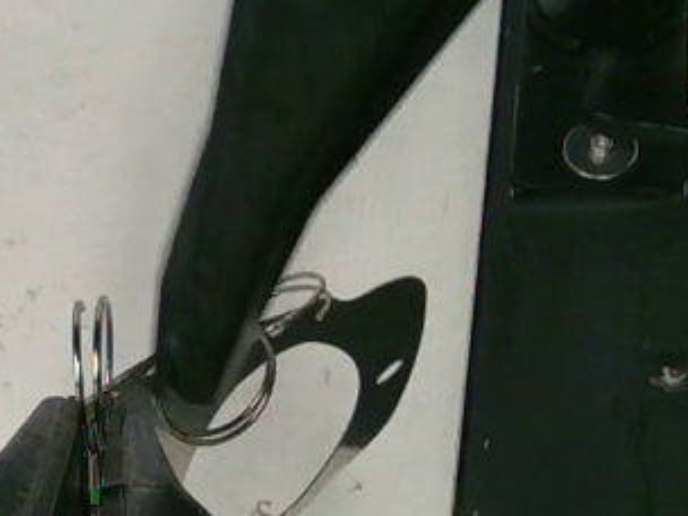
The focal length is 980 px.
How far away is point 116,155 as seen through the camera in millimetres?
498

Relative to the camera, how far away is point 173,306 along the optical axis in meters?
0.110

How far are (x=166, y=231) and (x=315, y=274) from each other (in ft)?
0.256

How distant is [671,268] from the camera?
0.434m

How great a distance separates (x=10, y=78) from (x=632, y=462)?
0.371 metres

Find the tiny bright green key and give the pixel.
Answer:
[91,489]

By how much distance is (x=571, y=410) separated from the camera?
41.0 centimetres

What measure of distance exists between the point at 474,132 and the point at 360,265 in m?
0.085

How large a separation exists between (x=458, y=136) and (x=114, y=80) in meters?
0.184

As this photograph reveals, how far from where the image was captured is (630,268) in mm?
436

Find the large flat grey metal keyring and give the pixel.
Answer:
[347, 446]

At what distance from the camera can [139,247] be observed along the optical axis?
1.544 ft

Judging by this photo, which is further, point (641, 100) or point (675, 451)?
point (641, 100)

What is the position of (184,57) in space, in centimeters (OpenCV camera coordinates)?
(-8.6, -10.7, 52.3)

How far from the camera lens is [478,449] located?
40.7 cm

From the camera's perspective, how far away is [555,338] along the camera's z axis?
42.5 cm

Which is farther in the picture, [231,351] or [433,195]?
[433,195]

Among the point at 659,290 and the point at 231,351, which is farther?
the point at 659,290

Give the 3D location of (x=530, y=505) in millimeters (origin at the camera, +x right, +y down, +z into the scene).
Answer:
(69, 95, 394)
